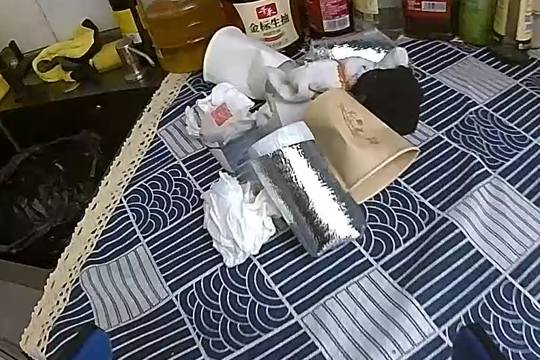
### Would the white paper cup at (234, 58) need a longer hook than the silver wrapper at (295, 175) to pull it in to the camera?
yes

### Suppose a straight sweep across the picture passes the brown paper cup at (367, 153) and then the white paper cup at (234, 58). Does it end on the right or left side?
left

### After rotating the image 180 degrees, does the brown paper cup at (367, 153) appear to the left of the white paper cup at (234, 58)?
yes

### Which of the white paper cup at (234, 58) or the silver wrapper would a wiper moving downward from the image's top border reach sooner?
the white paper cup

